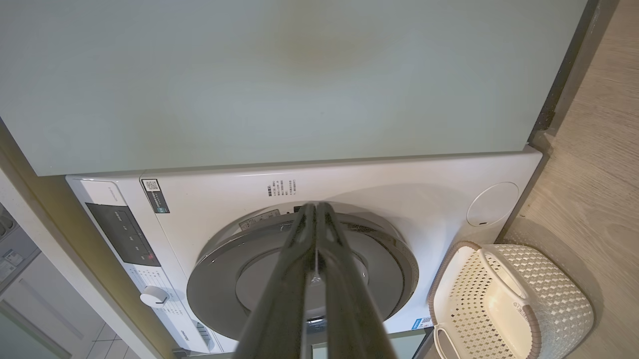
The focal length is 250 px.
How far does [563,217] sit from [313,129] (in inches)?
18.52

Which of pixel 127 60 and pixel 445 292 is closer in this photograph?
pixel 127 60

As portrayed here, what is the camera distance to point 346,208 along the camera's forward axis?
42.8cm

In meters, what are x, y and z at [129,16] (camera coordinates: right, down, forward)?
(-0.201, -0.173, 0.251)

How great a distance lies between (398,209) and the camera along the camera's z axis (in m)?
0.443

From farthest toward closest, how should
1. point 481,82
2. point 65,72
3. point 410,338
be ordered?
1. point 410,338
2. point 481,82
3. point 65,72

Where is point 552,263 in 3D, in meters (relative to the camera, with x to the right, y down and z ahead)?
(0.429, 0.155, 0.423)

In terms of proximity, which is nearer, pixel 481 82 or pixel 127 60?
pixel 127 60

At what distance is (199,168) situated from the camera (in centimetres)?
36.1

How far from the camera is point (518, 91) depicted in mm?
351

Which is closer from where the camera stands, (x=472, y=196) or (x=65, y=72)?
(x=65, y=72)

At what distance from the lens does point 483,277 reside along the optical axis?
22.12 inches

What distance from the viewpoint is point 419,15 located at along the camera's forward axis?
0.934 ft

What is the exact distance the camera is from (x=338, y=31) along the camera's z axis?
284 mm

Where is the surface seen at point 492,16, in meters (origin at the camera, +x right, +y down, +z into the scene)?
(0.220, -0.203, 0.294)

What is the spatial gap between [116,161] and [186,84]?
0.156m

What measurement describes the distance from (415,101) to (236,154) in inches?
10.31

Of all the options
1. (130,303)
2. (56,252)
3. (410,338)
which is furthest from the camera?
(410,338)

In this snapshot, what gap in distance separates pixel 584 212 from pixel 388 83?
397 mm

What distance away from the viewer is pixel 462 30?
0.982 feet

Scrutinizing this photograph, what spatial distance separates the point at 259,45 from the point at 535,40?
367 millimetres

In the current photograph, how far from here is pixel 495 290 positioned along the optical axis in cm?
56.4

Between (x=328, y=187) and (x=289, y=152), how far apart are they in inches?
3.51
